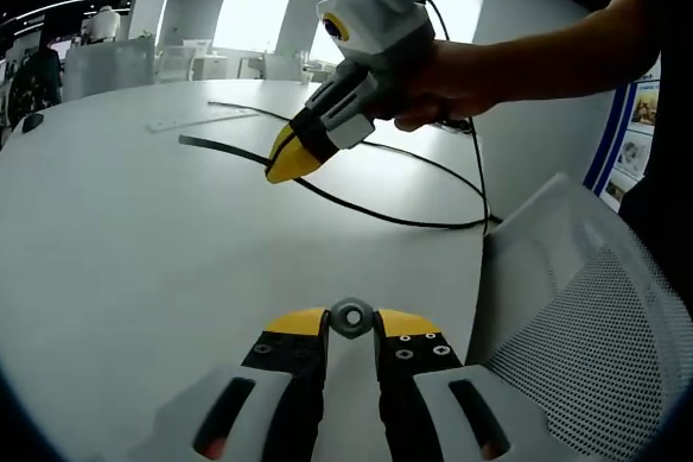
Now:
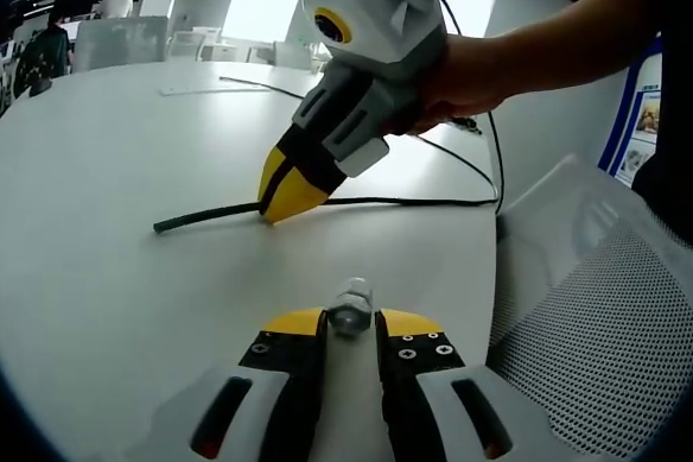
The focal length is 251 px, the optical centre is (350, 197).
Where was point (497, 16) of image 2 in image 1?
[487, 14]
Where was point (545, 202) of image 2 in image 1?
[533, 223]
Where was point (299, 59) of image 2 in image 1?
[289, 71]
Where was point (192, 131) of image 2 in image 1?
[184, 176]
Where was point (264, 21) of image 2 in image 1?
[253, 31]
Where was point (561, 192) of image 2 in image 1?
[549, 214]
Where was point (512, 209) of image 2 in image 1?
[499, 230]
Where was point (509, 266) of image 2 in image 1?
[495, 291]
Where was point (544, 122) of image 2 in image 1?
[538, 119]
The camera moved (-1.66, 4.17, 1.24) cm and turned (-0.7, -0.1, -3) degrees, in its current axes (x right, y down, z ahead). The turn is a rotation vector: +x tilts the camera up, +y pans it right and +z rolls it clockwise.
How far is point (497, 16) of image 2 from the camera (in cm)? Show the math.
In image 1: (487, 14)
Lens distortion: too large to triangulate
Depth ≈ 170.4 cm
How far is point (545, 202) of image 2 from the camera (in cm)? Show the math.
In image 1: (533, 223)
Lens distortion: too large to triangulate
Depth ≈ 28.8 cm
